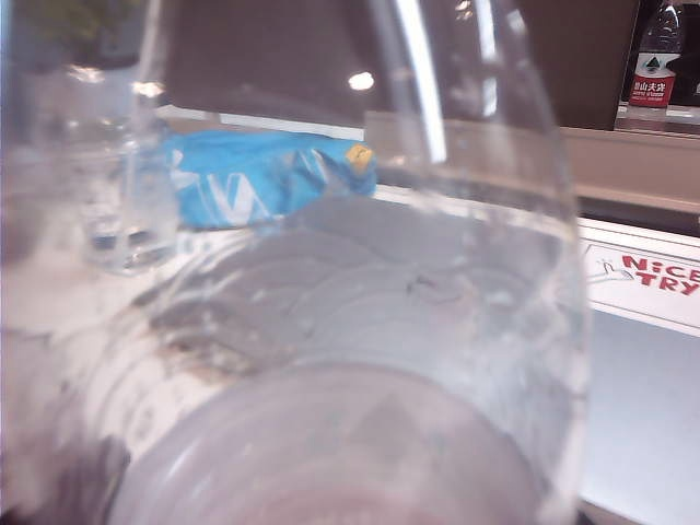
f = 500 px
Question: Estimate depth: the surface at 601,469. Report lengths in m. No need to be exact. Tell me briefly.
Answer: 0.20 meters from the camera.

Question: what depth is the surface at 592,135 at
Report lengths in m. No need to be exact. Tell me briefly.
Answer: 0.49 meters or so.

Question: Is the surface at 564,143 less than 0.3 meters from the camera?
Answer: No

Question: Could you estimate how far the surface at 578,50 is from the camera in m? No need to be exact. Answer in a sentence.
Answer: Its depth is about 0.49 meters.

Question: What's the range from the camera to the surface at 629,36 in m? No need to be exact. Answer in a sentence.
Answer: That's 0.47 meters.

